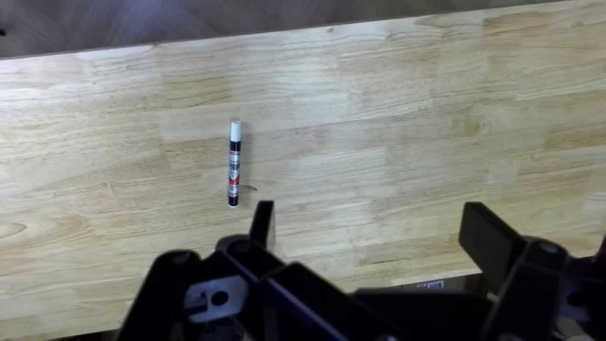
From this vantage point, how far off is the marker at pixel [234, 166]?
53 centimetres
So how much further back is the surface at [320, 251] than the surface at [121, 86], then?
18 centimetres
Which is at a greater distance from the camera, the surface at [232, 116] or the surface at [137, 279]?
the surface at [137, 279]
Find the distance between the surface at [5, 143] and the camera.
49 centimetres
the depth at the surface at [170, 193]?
56 centimetres
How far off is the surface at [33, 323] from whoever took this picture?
65 centimetres
